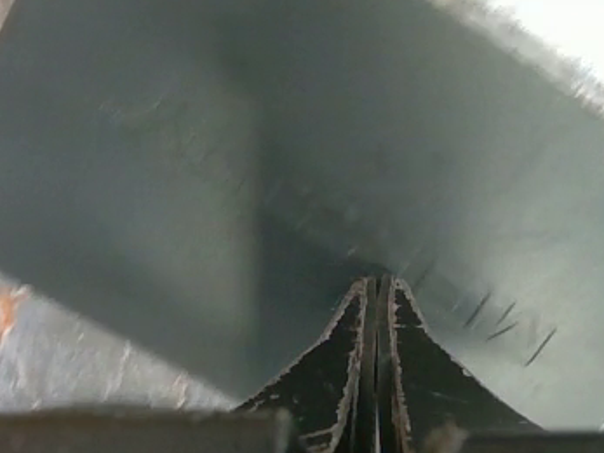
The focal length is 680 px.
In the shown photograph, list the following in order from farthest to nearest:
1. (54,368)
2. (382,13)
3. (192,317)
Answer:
(54,368), (192,317), (382,13)

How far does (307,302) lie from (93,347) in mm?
68

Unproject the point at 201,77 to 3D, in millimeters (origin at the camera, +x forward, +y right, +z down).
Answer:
(143, -20, -31)

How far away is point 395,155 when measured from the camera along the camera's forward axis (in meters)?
0.144

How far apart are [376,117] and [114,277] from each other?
0.068m

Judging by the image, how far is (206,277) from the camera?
0.155 m

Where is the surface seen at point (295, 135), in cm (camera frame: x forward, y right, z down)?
(14.4, -0.1, -1.9)

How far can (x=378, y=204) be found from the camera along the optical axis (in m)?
0.147

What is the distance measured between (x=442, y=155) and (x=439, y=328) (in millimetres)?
40

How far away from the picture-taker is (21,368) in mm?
193

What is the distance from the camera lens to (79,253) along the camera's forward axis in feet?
0.512

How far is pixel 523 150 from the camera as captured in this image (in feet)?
0.463

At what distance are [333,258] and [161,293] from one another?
39 millimetres

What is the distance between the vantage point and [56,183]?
0.152m

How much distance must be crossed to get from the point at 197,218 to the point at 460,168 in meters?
0.058

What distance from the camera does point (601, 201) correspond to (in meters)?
0.142

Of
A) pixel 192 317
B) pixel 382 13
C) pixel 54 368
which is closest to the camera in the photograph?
pixel 382 13

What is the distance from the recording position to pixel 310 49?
5.51 inches

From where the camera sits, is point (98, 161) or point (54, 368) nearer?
point (98, 161)

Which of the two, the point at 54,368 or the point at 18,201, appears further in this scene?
the point at 54,368

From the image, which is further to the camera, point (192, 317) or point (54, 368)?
point (54, 368)

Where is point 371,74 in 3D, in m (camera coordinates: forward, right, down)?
(0.140, 0.015, -0.032)
